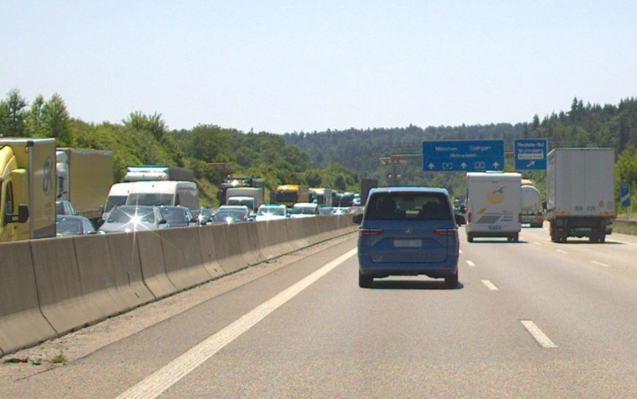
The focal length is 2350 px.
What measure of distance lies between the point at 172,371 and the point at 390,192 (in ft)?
70.6

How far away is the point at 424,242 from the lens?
41.9 m

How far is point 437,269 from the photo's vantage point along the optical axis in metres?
42.7

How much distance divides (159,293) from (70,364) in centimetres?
1358

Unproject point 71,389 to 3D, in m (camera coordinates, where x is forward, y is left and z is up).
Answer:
(19.06, 1.99, -1.52)

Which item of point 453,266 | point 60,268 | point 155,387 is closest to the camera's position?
point 155,387

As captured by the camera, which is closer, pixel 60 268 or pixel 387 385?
pixel 387 385

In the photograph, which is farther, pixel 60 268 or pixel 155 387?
pixel 60 268

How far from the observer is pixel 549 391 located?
18.7 metres

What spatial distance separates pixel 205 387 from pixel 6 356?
4152 mm

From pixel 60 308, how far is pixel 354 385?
854cm

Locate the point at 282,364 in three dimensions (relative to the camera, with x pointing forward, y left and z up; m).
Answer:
(21.76, 0.34, -1.52)

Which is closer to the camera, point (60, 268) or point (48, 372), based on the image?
point (48, 372)

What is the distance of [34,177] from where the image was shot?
145ft

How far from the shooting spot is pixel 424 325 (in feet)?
92.8

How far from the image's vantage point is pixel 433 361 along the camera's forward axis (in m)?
22.0

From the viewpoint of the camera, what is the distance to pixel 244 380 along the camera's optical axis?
19819 millimetres

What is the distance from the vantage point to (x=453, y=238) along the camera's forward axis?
41.9 metres

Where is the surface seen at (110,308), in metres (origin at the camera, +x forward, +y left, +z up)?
(30.24, 2.66, -1.38)

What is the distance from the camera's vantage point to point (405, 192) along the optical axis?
138 ft

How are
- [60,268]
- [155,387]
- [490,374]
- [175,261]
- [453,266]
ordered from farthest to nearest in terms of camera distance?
[453,266] > [175,261] > [60,268] > [490,374] > [155,387]

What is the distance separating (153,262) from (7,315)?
13.1 metres

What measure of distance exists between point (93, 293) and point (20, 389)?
10.7m
